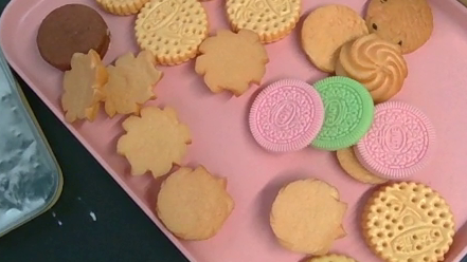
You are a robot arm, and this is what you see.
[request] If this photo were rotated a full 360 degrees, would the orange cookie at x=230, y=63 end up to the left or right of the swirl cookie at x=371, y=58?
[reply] left
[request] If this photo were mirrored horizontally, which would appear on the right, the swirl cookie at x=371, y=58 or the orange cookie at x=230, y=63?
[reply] the orange cookie
